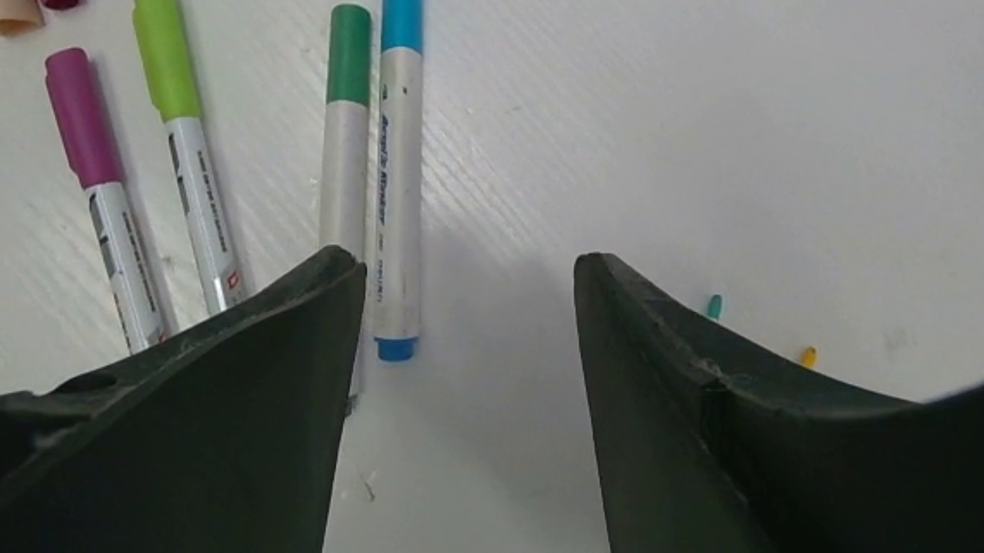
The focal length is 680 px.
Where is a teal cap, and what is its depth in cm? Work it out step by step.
Position in the image: (350, 21)
Endpoints: (347, 101), (352, 5)
Size in pixels = sqrt((352 - 347)^2 + (101 - 5)^2) = 96 px
Real size: about 3.0 cm
Depth = focal length * real size / size in pixels = 680 * 3.0 / 96 = 21.2 cm
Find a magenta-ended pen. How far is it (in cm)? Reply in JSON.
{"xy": [71, 81], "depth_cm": 19.6}
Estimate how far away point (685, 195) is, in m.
0.214
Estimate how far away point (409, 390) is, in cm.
20.2
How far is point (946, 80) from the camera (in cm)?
22.3
